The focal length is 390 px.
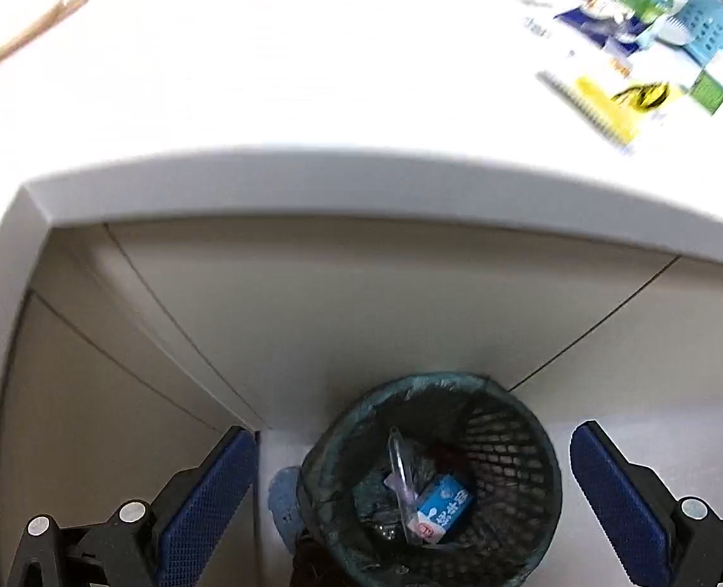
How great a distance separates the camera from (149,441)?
0.332 metres

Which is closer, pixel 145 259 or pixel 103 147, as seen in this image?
pixel 103 147

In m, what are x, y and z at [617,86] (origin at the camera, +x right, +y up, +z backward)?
(0.165, 0.145, -0.194)

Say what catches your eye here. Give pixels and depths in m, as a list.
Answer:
- worktop (287,96): 0.160 m
- waste bin (430,489): 0.570 m

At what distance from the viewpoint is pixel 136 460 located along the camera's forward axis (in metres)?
0.300

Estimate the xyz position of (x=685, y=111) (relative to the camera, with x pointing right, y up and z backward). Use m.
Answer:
(0.269, 0.167, -0.223)

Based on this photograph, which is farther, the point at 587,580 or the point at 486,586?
the point at 587,580

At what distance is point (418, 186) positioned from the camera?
16.1cm

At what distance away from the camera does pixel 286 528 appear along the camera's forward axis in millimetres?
735

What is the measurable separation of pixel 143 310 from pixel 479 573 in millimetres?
469

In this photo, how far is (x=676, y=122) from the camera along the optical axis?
0.672ft

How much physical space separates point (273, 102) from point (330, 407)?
0.506 metres

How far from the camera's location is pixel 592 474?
0.082m

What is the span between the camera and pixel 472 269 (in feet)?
0.829

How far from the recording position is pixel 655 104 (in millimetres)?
173

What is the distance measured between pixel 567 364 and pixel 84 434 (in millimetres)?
500

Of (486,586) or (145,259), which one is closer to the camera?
(145,259)

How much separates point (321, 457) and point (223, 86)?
0.353 meters
